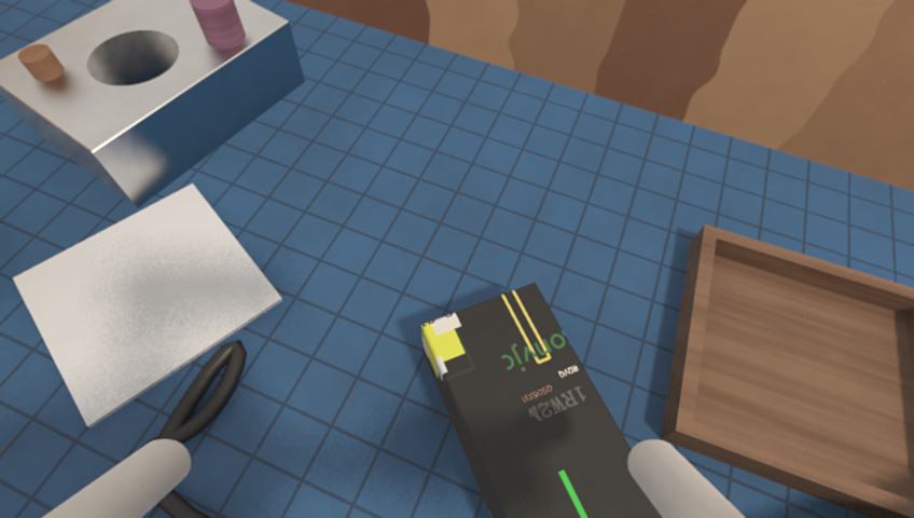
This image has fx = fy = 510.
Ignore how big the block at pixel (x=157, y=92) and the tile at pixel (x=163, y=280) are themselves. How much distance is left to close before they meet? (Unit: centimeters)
0.4cm
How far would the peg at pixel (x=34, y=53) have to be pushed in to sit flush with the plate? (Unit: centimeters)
1.0cm
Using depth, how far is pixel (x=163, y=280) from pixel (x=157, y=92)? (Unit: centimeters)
8.6cm
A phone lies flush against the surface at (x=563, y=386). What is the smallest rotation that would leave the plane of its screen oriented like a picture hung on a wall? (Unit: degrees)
90°
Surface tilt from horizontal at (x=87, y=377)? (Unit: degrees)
0°
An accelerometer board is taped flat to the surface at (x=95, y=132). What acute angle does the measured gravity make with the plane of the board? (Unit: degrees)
90°
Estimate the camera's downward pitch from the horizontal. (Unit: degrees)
59°
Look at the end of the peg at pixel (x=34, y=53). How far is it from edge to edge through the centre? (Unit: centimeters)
1.3cm
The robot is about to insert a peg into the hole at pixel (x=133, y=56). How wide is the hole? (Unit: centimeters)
4.2cm
